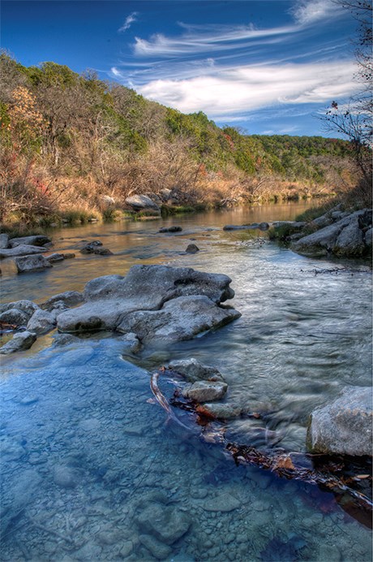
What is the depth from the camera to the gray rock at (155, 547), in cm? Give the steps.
Opposite edges: (138, 537), (169, 555)
Physical span across the line of sight ≈ 16.1 cm
Apparent span = sqrt((169 - 138)^2 + (555 - 537)^2) = 36 px
Focal length ≈ 390 px
Depth = focal length * physical span / apparent span = 390 * 16.1 / 36 = 174.4 cm
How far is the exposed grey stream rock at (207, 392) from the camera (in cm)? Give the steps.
Opposite edges: (181, 391), (226, 391)
Physical span across the line of sight ≈ 34.5 cm
Apparent span = 226 - 181 = 45 px
Depth = focal length * physical span / apparent span = 390 * 34.5 / 45 = 299.0 cm
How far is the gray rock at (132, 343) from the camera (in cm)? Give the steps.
Opposite edges: (128, 332), (135, 353)
Physical span across the line of sight ≈ 24.2 cm
Apparent span = sqrt((135 - 128)^2 + (353 - 332)^2) = 22 px
Depth = focal length * physical span / apparent span = 390 * 24.2 / 22 = 429.0 cm
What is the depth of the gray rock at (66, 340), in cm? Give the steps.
Opposite edges: (53, 340), (79, 340)
Physical span across the line of sight ≈ 29.7 cm
Apparent span = 79 - 53 = 26 px
Depth = focal length * physical span / apparent span = 390 * 29.7 / 26 = 445.5 cm
